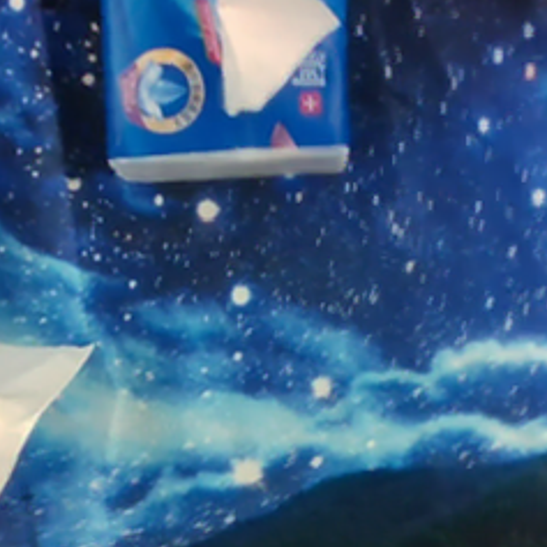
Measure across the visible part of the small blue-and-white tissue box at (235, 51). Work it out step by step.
Actual span ≈ 9.0 cm
Opposite edges: (106, 53), (344, 50)
Span in the image = √((344 - 106)² + (53 - 50)²) = 238 px
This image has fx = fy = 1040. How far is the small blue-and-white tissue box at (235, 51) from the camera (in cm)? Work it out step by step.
Depth = focal length × actual span / span in the image = 1040 × 9.0 / 238 = 39.3 cm
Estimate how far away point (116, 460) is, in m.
0.45
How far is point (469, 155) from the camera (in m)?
0.44
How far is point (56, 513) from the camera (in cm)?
44.7
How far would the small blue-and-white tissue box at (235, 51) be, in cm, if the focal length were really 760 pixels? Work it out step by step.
Depth = focal length × actual span / span in the image = 760 × 9.0 / 238 = 28.7 cm
